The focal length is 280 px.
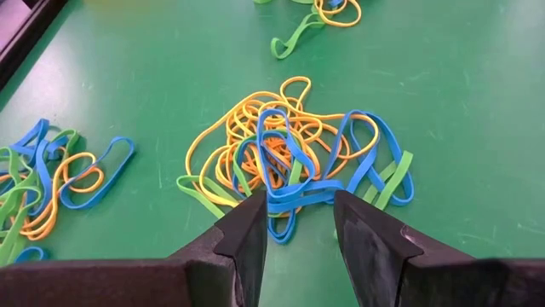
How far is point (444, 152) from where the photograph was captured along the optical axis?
0.19 m

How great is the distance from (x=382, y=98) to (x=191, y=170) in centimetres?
16.9

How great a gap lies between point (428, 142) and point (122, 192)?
0.24 m

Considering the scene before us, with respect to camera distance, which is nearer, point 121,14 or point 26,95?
point 26,95

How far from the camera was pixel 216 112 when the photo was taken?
0.833ft

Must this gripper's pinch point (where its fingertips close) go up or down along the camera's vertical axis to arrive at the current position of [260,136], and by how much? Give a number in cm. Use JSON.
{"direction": "up", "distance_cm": 3.3}

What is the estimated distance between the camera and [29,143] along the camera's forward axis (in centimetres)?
27.9

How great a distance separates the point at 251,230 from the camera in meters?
0.07

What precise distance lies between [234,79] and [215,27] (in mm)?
94

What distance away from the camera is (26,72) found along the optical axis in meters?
0.35

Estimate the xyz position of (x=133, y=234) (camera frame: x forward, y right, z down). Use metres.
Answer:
(0.208, -0.107, 0.060)

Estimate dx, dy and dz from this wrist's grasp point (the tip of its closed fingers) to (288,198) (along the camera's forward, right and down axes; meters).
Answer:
(0.062, -0.002, 0.007)

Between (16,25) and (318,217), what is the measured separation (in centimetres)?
49.9

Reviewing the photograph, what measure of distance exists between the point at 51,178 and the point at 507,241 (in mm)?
340

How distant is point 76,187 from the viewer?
0.24m

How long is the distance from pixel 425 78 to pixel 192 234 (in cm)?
22.4

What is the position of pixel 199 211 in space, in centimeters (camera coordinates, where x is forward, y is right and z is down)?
(20.7, -5.7, 4.1)

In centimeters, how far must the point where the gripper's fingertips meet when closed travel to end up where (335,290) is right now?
8.6

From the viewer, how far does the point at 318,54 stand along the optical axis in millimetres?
266

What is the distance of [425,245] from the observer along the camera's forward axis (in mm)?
63

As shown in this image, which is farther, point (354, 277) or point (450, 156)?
point (450, 156)

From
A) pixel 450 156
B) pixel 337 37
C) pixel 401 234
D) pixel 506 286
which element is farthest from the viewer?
pixel 337 37

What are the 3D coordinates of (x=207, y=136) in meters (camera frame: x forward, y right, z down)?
(0.241, -0.059, -0.017)

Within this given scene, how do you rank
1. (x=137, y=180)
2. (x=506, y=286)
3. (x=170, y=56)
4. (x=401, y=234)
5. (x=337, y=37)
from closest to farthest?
(x=506, y=286), (x=401, y=234), (x=137, y=180), (x=337, y=37), (x=170, y=56)

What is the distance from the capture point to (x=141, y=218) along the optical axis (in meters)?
0.21

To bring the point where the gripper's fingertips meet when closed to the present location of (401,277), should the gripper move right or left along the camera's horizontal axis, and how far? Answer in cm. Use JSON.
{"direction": "right", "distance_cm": 1.8}

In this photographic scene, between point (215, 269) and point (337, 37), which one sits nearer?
point (215, 269)
